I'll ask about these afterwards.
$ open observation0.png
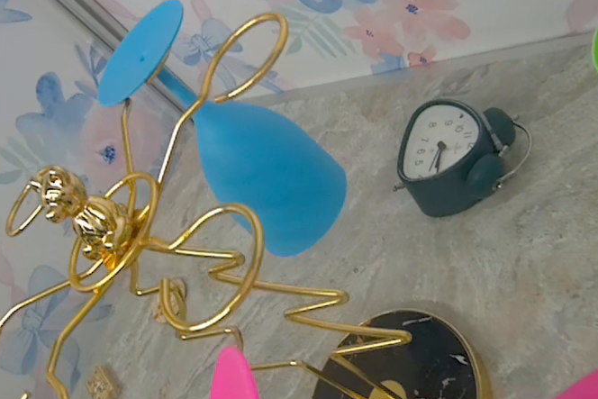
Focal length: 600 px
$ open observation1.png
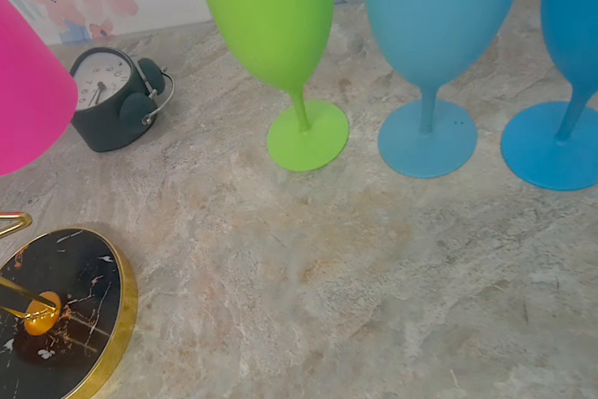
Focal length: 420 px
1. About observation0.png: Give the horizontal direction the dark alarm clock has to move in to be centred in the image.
left
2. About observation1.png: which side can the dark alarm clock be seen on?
left
